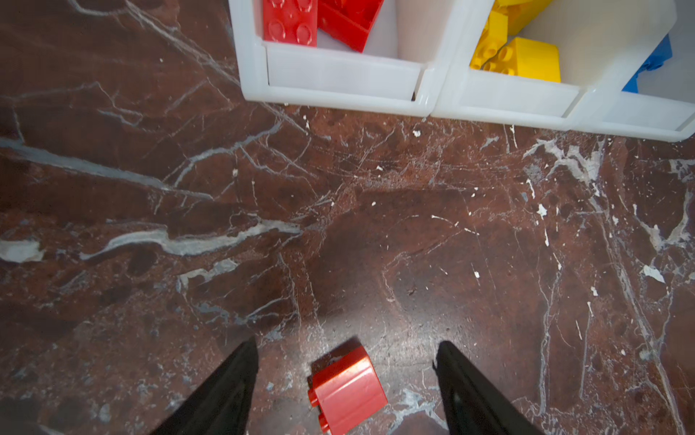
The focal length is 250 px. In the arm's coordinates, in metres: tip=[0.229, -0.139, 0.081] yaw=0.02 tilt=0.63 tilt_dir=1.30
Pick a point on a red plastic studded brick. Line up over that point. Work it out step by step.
Red plastic studded brick: at (348, 394)
Spot straight below the gripper: (321, 311)
Offset right in the picture ≈ 0.016 m
Offset up in the picture ≈ -0.044 m
Picture right, in the arm's axes = (cos(yaw), sin(yaw)) = (cos(0.02), sin(0.02)) = (1.000, 0.020)
Picture up, in the arm's axes = (-sin(yaw), cos(yaw)) = (-0.020, 1.000)
Move = offset right * picture right + offset up * picture up = 0.016 * (1.000, 0.020) + (-0.044) * (-0.020, 1.000) = (0.017, -0.044) m
Target = tip + move = (0.229, -0.139) + (0.017, -0.044) = (0.246, -0.183) m
Distance to move = sqrt(0.017^2 + (-0.044)^2) = 0.047 m
Lined up to begin with (within 0.02 m)? 0.047 >= 0.02, so no
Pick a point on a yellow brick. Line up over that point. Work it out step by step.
Yellow brick: at (529, 59)
Spot straight below the gripper: (321, 311)
Offset right in the picture ≈ 0.147 m
Offset up in the picture ≈ 0.166 m
Picture right, in the arm's axes = (cos(yaw), sin(yaw)) = (cos(0.02), sin(0.02)) = (1.000, 0.020)
Picture up, in the arm's axes = (-sin(yaw), cos(yaw)) = (-0.020, 1.000)
Move = offset right * picture right + offset up * picture up = 0.147 * (1.000, 0.020) + 0.166 * (-0.020, 1.000) = (0.144, 0.169) m
Target = tip + move = (0.229, -0.139) + (0.144, 0.169) = (0.373, 0.030) m
Distance to move = sqrt(0.144^2 + 0.169^2) = 0.222 m
Lined up to begin with (within 0.02 m)? 0.222 >= 0.02, so no
